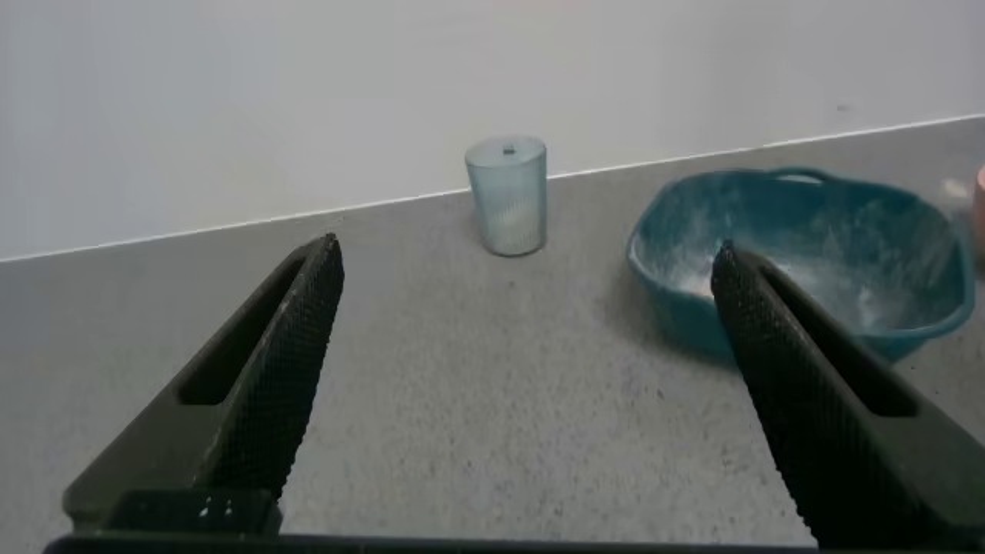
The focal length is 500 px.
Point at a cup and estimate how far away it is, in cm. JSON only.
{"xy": [508, 194], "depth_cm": 49.4}
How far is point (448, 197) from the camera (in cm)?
68.8
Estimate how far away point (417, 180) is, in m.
0.69
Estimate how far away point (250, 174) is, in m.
0.68
